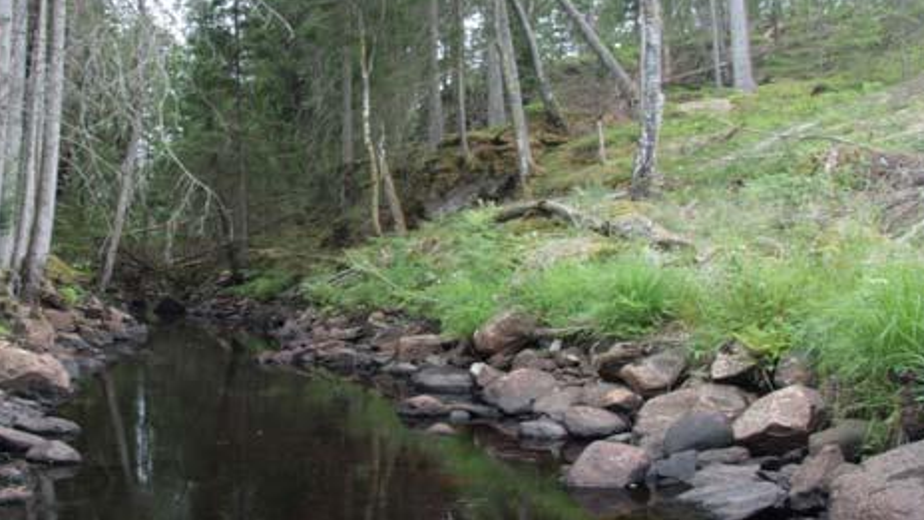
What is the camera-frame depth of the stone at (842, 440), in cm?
680.1
